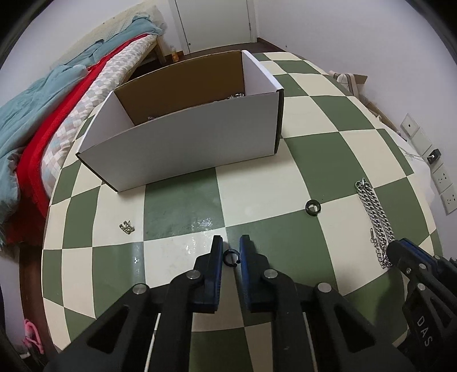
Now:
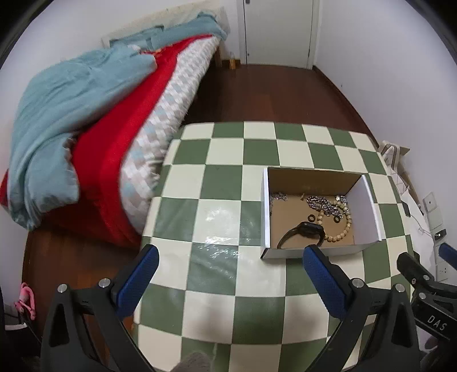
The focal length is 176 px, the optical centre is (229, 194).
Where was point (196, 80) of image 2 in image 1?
[121, 73]
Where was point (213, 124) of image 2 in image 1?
hidden
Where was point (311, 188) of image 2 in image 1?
[181, 95]
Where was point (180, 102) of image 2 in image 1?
[99, 93]
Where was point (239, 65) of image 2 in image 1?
[183, 56]
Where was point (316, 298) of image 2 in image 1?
[197, 241]
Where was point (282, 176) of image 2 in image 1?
[135, 93]
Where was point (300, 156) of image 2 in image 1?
hidden
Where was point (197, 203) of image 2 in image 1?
hidden
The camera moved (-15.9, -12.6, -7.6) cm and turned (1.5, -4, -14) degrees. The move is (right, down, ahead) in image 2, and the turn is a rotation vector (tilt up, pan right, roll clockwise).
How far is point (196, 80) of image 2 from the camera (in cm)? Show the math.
In image 1: (121, 73)
Lens distortion: too large to triangulate
Estimated depth ~ 66.1 cm
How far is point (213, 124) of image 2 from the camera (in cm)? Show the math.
In image 1: hidden, so can't triangulate
Estimated depth ~ 42.3 cm
